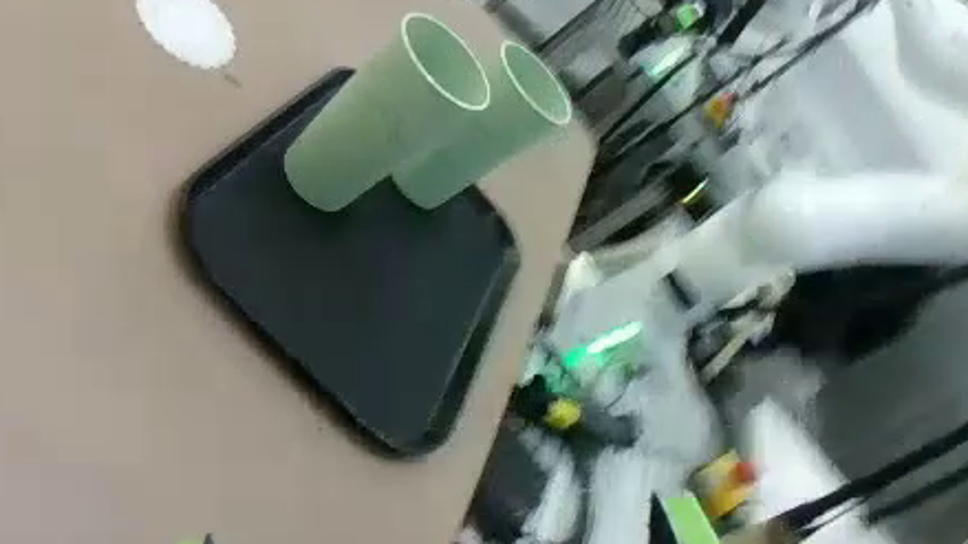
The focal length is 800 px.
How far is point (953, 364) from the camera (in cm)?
318.3
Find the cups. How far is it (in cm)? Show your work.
Location: (386, 111)
Endpoints: (317, 205), (461, 45)
Size in pixels = √((461 - 317)² + (205 - 45)²) = 215 px
Actual size ≈ 16.2 cm
Distance from the camera = focal length · actual size / size in pixels = 800 · 16.2 / 215 = 60.3 cm
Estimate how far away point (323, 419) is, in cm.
51.1
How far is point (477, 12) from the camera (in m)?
1.031
